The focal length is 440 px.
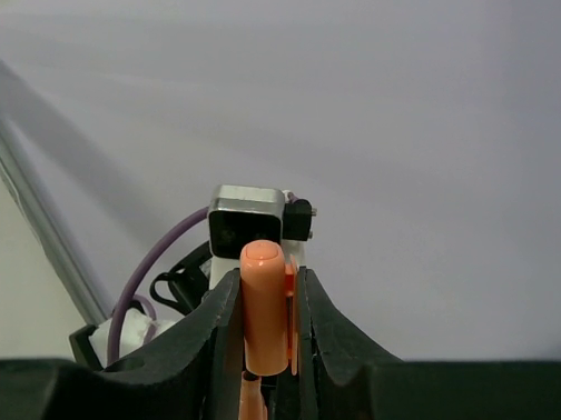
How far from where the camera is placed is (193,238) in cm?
73.3

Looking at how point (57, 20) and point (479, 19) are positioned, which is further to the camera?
point (57, 20)

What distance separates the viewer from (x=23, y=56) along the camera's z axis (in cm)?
79.0

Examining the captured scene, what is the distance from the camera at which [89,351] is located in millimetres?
512

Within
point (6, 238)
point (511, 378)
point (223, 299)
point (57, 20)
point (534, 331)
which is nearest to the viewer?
point (511, 378)

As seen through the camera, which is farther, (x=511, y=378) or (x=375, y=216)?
(x=375, y=216)

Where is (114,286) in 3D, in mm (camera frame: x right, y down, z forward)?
(-312, 143, 825)

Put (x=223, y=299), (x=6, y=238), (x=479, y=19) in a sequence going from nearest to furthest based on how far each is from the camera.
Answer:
(x=223, y=299) → (x=479, y=19) → (x=6, y=238)

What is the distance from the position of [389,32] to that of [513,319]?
492 millimetres

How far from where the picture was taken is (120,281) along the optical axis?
0.823m

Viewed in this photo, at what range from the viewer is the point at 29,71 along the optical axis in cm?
79.2

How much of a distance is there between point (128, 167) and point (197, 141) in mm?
138

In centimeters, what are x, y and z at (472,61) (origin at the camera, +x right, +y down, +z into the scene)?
(28.3, -21.9, 64.6)

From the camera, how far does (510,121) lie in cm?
64.9

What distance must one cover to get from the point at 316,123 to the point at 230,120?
14.2cm

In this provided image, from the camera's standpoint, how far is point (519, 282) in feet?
2.239

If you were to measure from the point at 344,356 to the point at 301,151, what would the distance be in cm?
64.8

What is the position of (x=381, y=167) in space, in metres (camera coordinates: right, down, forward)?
(0.159, -0.067, 0.694)

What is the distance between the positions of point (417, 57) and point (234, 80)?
0.287 metres

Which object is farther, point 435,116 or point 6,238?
point 6,238

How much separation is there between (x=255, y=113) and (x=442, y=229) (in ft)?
1.156

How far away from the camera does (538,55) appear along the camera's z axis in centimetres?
62.8

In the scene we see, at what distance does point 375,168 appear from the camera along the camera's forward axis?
0.696 m
